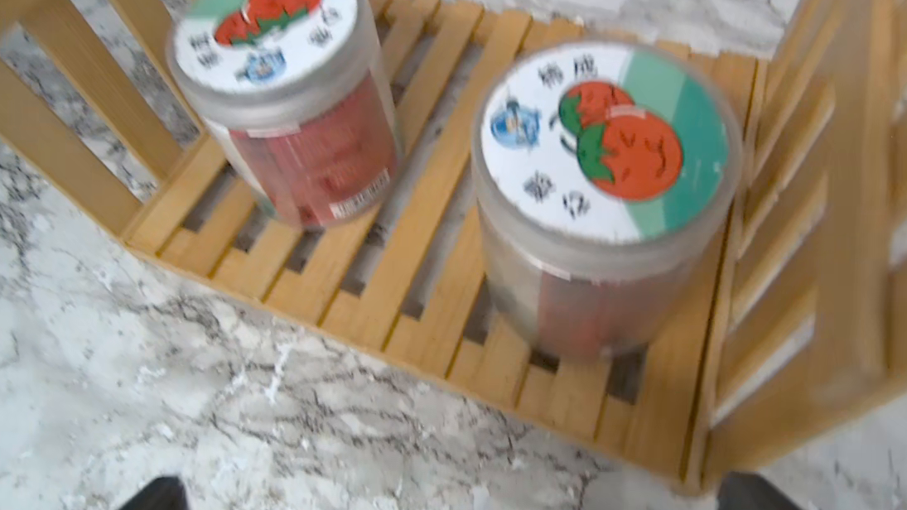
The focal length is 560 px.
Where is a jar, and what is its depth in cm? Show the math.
Position in the image: (273, 52)
Endpoints: (212, 136), (379, 52)
Size in the image = √((379 − 212)² + (136 − 52)²) = 187 px
Physical size ≈ 7.4 cm
Depth = focal length × physical size / size in the image = 560 × 7.4 / 187 = 22.2 cm
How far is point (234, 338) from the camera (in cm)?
27.1
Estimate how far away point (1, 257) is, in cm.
31.2
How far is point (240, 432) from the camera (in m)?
0.247
